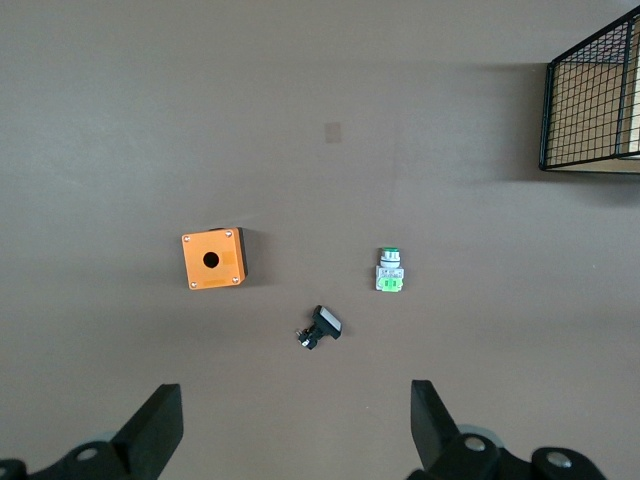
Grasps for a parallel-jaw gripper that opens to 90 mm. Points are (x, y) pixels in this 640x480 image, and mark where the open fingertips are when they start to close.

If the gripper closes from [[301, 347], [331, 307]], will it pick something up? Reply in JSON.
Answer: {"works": true}

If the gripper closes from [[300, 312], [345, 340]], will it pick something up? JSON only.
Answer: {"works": true}

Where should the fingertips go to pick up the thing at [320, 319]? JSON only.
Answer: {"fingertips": [[306, 311], [338, 339]]}

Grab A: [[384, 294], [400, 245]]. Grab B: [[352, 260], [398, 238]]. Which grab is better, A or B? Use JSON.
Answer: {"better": "A", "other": "slips"}

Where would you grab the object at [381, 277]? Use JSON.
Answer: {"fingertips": [[369, 268], [406, 268]]}

